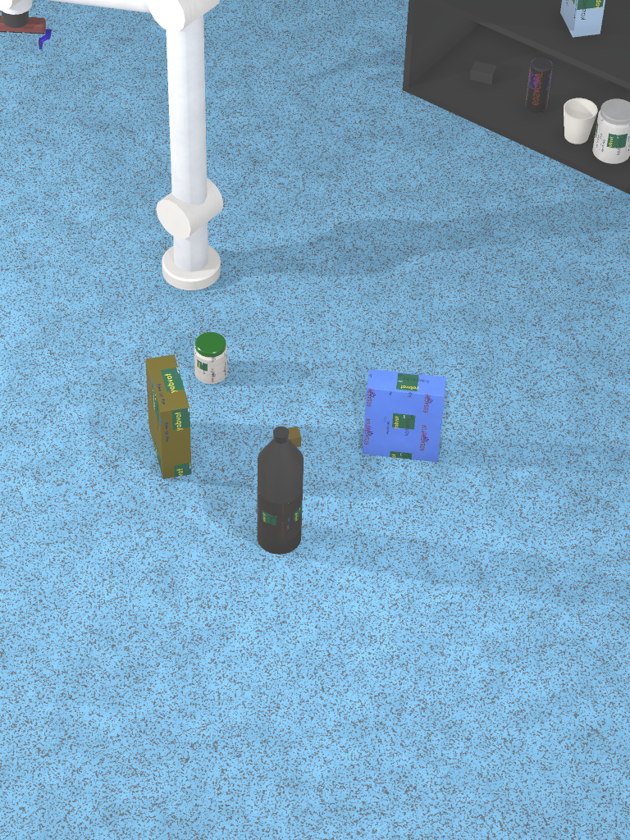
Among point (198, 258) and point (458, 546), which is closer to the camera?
point (458, 546)

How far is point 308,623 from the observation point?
156.57 inches

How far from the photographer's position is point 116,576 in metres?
4.04

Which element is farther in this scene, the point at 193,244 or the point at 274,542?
the point at 193,244

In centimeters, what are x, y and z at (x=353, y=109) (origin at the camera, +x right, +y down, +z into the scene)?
(9.3, -75.4, 503.2)

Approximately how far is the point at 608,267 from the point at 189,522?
1194 mm

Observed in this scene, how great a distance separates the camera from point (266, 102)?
16.536ft

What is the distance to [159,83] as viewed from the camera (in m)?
5.08

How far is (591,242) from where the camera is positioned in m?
4.73

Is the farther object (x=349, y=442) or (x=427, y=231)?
(x=427, y=231)

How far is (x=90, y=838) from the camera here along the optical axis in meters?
3.65

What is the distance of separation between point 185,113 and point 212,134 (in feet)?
2.31

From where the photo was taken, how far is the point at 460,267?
15.295 feet

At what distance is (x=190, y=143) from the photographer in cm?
431.3

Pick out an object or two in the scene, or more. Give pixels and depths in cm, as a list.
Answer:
- bottle [280, 495]: 395.8 cm
- box [404, 415]: 417.4 cm

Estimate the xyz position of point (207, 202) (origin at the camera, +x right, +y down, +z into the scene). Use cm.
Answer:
(-23.1, -46.9, 446.0)

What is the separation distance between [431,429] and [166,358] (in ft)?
1.82

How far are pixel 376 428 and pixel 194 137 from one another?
717 millimetres
